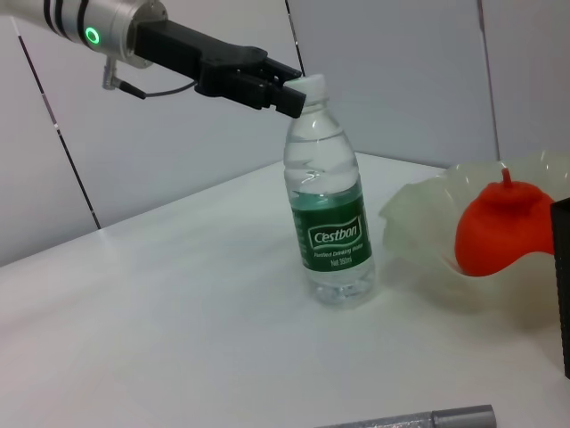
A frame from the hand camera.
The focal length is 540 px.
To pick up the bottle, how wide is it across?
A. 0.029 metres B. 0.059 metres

B

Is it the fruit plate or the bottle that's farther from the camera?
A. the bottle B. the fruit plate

B

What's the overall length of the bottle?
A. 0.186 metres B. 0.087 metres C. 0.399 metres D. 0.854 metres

A

